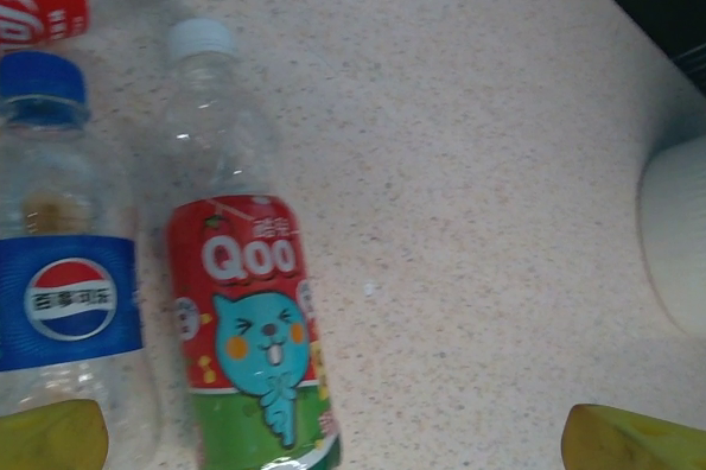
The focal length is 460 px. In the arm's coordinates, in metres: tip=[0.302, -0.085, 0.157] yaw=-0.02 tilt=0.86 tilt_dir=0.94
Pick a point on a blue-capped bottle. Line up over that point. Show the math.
Blue-capped bottle: at (48, 258)
Spot straight below the gripper: (158, 383)
Offset right in the image ≈ -0.052 m
Offset up in the image ≈ 0.043 m
Image right, in the arm's axes = (cos(yaw), sin(yaw)) = (cos(-0.02), sin(-0.02)) = (1.000, -0.020)
Image up, in the arm's axes = (-sin(yaw), cos(yaw)) = (0.020, 1.000)
Move = offset right × image right + offset up × image up = -0.052 × (1.000, -0.020) + 0.043 × (0.020, 1.000) = (-0.051, 0.044) m
Goal = tip + move = (0.302, -0.085) + (-0.051, 0.044) = (0.251, -0.041) m
Distance to move = √((-0.051)² + 0.044²) = 0.067 m
Lined up to begin with (within 0.02 m)? 0.067 ≥ 0.02, so no
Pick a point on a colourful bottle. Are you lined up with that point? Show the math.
Colourful bottle: at (261, 401)
Spot straight below the gripper: (158, 383)
Offset right in the image ≈ 0.025 m
Offset up in the image ≈ -0.004 m
Image right, in the arm's axes = (cos(yaw), sin(yaw)) = (cos(-0.02), sin(-0.02)) = (1.000, -0.020)
Image up, in the arm's axes = (-sin(yaw), cos(yaw)) = (0.020, 1.000)
Move = offset right × image right + offset up × image up = 0.025 × (1.000, -0.020) + (-0.004) × (0.020, 1.000) = (0.025, -0.005) m
Goal = tip + move = (0.302, -0.085) + (0.025, -0.005) = (0.327, -0.090) m
Distance to move = √(0.025² + (-0.005)²) = 0.025 m
Lined up (within 0.02 m)? 0.025 ≥ 0.02, so no
